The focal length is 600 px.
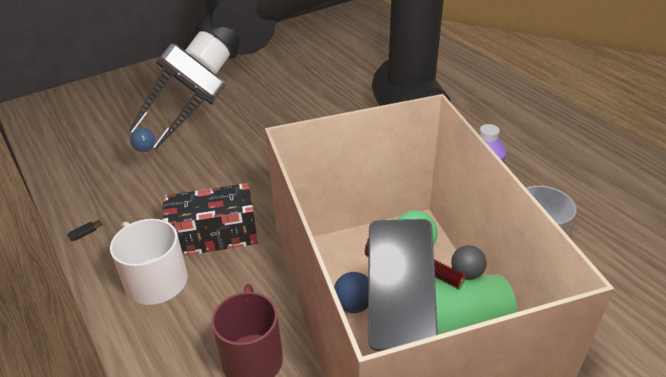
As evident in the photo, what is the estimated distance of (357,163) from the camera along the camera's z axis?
0.884 m

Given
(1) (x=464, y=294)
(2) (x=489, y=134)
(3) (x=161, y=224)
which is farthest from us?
(2) (x=489, y=134)

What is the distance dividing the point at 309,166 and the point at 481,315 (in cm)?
32.6

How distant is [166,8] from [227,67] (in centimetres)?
19.5

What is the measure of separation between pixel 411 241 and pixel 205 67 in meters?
0.515

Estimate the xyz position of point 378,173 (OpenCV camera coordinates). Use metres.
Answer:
(0.068, -0.023, 0.908)

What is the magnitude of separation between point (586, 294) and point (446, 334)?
146mm

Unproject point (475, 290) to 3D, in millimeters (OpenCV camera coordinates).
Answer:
(161, 115, 677)

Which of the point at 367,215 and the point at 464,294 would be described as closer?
the point at 464,294

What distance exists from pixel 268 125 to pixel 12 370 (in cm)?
123.1

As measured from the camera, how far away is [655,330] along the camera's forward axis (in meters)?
0.803

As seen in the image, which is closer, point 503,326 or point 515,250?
point 503,326

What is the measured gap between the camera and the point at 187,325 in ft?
2.715

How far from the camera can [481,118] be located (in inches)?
47.18

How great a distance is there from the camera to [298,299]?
850 millimetres

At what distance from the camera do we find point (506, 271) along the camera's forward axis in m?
0.777

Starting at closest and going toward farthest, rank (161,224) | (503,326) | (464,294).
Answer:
(503,326)
(464,294)
(161,224)

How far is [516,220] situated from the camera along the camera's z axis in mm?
723

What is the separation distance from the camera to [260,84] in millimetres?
1323

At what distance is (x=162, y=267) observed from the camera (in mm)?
823

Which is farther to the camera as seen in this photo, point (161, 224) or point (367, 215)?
point (367, 215)

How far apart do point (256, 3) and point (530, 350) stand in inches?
26.21

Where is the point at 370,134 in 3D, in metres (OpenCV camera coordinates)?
(0.053, -0.077, 0.857)
